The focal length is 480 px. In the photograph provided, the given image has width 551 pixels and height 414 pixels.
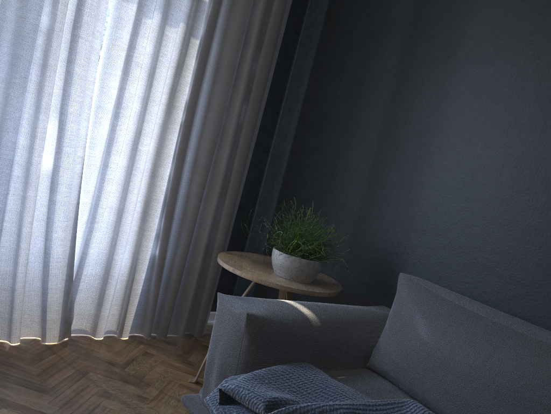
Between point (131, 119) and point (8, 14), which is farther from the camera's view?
point (131, 119)

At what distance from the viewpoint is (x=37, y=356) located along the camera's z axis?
6.88ft

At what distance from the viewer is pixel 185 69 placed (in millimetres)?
2375

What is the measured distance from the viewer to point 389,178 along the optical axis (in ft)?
7.48

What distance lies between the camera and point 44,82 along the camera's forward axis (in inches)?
78.5

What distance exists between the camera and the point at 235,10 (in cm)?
249

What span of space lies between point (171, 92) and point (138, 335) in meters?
1.30

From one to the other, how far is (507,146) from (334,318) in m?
0.95

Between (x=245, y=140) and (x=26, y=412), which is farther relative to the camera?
(x=245, y=140)

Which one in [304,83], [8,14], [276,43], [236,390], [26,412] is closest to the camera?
[236,390]

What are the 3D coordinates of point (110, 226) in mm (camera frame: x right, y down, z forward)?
(-821, 57, 2375)

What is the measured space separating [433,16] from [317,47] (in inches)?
31.3

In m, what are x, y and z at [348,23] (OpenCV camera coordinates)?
(0.41, -1.06, 2.67)

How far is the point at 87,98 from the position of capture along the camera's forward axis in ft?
7.09

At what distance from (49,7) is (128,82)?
42cm

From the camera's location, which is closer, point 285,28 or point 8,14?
point 8,14

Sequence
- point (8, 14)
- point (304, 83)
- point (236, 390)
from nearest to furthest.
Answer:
point (236, 390), point (8, 14), point (304, 83)

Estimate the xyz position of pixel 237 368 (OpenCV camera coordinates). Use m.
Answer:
(-0.12, 0.49, 1.53)

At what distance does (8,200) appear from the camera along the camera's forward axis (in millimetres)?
2046

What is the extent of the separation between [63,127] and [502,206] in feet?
6.06

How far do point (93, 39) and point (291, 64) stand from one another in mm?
1277

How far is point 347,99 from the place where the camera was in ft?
8.48

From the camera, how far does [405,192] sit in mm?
2196
